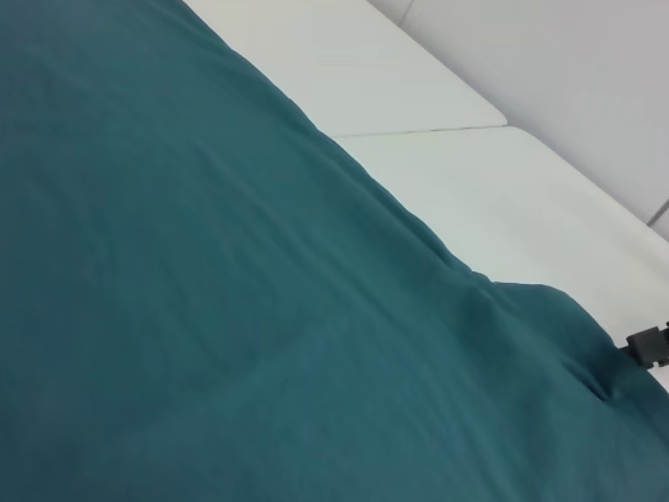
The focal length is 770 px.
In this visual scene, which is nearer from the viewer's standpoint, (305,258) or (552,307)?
(305,258)

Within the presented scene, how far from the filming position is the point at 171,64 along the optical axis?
0.570 meters

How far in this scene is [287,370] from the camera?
376 mm

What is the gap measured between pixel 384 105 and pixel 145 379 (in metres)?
0.465

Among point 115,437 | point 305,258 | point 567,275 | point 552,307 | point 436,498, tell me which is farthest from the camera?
point 567,275

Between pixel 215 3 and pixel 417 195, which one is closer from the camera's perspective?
pixel 417 195

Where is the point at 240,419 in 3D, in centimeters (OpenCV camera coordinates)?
(-4.1, 7.4, 33.6)

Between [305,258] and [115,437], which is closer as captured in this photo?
[115,437]

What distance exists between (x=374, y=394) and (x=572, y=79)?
0.566 m

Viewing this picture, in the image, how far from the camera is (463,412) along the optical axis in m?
0.416

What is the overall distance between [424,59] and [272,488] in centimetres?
67.9

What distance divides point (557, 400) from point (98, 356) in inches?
10.47

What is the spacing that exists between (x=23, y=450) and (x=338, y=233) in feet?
0.862

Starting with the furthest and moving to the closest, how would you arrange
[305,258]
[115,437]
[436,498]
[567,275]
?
[567,275]
[305,258]
[436,498]
[115,437]

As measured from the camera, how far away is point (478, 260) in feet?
1.882

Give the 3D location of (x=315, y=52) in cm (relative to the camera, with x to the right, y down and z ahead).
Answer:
(-1.8, -18.9, 74.9)

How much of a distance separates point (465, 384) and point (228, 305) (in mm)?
143

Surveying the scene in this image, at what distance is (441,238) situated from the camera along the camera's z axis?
1.874ft

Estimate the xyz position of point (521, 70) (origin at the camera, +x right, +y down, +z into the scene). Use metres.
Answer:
(0.207, -0.199, 0.878)

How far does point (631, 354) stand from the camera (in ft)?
1.698

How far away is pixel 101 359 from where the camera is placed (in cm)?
32.5

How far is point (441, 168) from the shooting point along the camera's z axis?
676mm

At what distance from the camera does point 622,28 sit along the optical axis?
2.635ft
